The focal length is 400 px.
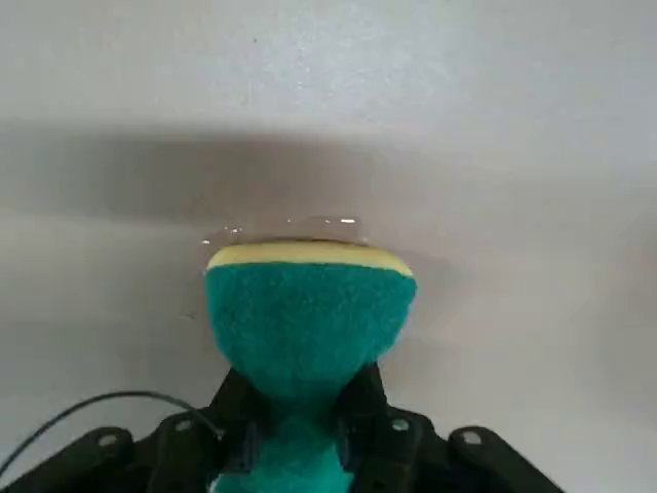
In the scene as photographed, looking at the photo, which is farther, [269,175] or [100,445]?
[269,175]

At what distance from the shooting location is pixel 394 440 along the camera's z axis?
94mm

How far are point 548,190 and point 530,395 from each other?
10.2cm

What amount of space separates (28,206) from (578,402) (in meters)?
0.26

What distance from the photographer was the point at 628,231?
0.562 ft

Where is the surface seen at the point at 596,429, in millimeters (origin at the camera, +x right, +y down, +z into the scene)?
(139, 94, 206)

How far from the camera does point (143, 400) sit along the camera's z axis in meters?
0.17

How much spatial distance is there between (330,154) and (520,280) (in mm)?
100

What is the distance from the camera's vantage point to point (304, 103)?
0.465 ft

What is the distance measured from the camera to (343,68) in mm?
139

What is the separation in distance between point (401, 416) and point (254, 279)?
5.7 centimetres

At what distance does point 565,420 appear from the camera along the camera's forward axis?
201 mm

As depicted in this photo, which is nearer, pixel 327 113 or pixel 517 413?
pixel 327 113

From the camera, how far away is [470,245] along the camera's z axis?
0.17 meters

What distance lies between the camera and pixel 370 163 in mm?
151

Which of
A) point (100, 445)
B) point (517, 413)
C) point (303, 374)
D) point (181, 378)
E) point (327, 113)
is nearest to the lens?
point (100, 445)

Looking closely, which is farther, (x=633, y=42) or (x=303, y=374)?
(x=633, y=42)

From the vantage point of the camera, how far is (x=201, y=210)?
14.9 cm

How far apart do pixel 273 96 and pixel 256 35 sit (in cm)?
2.0

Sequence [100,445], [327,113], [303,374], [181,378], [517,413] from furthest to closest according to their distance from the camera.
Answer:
[517,413] → [181,378] → [327,113] → [303,374] → [100,445]

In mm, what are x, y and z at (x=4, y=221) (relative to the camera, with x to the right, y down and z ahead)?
(-119, -11, 143)

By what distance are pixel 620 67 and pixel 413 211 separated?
0.09 meters

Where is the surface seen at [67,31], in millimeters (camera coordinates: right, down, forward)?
(-85, -71, 127)
